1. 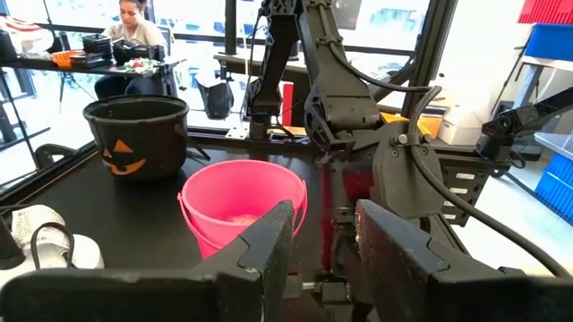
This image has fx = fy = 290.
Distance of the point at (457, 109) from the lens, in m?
3.07 meters
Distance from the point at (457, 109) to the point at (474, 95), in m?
0.20 meters
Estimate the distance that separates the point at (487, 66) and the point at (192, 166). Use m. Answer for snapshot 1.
3.29 meters
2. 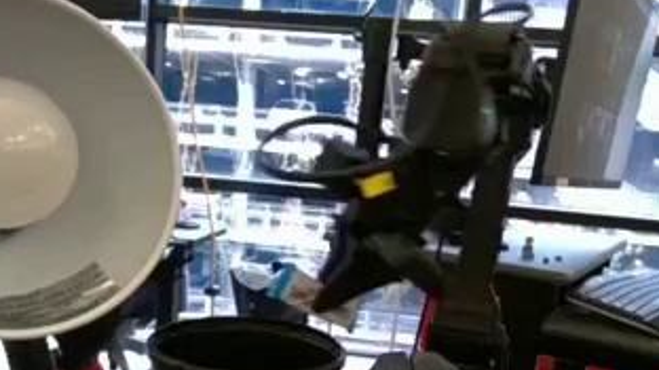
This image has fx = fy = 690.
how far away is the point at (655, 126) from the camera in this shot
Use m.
3.19 meters
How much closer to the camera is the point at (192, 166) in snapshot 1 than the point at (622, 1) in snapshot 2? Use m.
0.54 meters
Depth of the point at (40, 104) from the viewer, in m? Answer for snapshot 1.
3.32 meters
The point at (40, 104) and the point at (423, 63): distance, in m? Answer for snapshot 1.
4.18 meters
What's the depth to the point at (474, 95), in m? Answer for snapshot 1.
3.01 meters
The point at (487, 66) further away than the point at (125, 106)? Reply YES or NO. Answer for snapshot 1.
YES
